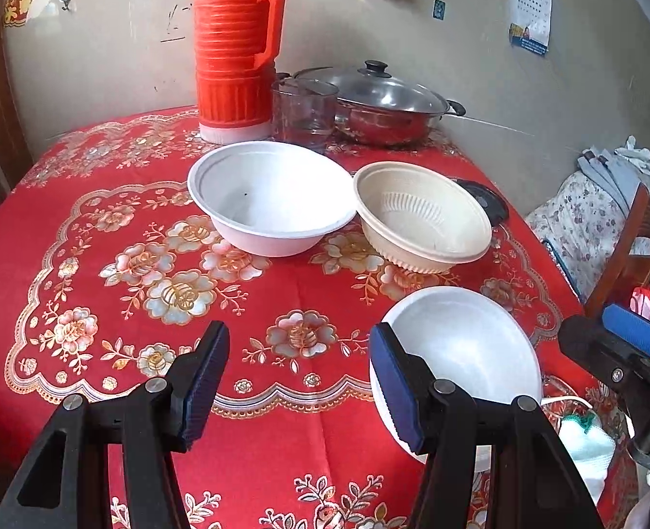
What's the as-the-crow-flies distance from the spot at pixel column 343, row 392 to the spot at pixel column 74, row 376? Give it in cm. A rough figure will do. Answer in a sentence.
The distance separating the spot at pixel column 343, row 392 and the spot at pixel column 74, row 376 is roughly 21 centimeters.

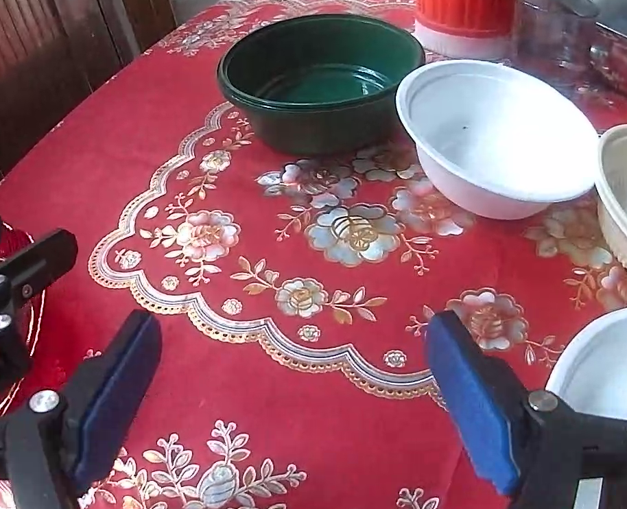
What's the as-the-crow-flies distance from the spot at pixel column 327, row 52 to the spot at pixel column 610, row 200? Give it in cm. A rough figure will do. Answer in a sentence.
The distance separating the spot at pixel column 327, row 52 and the spot at pixel column 610, row 200 is roughly 31 centimeters.

